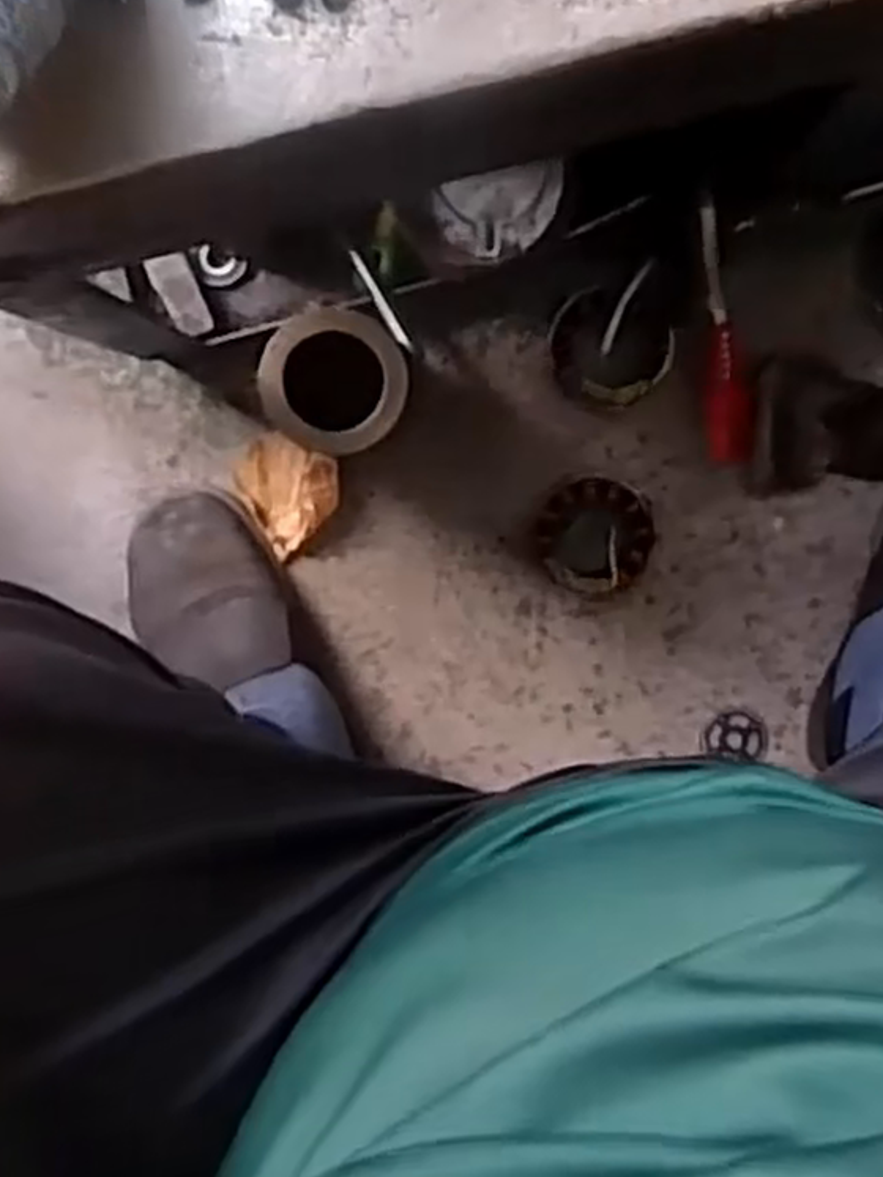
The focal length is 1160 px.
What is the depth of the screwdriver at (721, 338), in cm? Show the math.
Opposite edges: (713, 195), (720, 467)
True span across the line of sight ≈ 19.7 cm
Span in pixels = √((720 - 713)² + (467 - 195)²) = 272 px
Distance = focal length × true span / span in pixels = 1160 × 19.7 / 272 = 84.0 cm
